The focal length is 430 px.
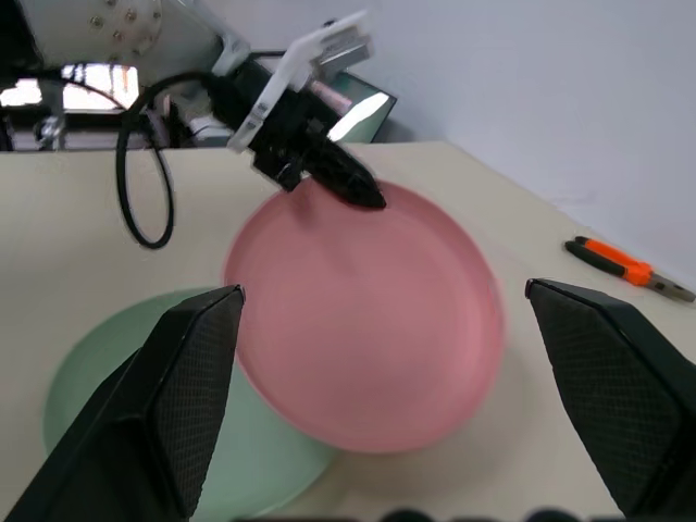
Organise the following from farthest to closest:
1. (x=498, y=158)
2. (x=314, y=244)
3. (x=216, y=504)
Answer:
1. (x=498, y=158)
2. (x=314, y=244)
3. (x=216, y=504)

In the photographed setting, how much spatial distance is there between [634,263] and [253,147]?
52.4 cm

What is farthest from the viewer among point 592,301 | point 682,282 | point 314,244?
point 682,282

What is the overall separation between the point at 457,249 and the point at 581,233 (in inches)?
16.76

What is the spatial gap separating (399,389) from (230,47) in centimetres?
24.5

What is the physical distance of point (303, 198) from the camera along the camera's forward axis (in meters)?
0.310

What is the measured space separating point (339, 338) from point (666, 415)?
0.235 metres

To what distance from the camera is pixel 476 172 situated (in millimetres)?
763

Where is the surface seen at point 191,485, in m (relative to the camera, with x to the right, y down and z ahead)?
(-0.025, 0.037, 0.070)

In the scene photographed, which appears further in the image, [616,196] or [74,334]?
[616,196]

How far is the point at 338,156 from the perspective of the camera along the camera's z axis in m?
0.285

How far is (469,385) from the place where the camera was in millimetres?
284

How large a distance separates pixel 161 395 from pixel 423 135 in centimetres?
93.7

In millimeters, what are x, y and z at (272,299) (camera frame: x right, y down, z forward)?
(-46, 26, 286)

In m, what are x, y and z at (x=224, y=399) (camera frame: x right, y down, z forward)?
(-0.024, 0.028, 0.087)

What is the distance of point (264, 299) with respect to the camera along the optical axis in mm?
284

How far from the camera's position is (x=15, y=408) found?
0.261 m

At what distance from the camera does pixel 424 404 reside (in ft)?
0.904

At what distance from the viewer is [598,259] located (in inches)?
22.07

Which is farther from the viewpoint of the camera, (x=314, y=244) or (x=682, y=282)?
(x=682, y=282)

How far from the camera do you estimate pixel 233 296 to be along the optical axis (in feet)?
0.308

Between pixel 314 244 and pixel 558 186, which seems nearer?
pixel 314 244

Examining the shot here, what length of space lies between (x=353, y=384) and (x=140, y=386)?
0.224 metres
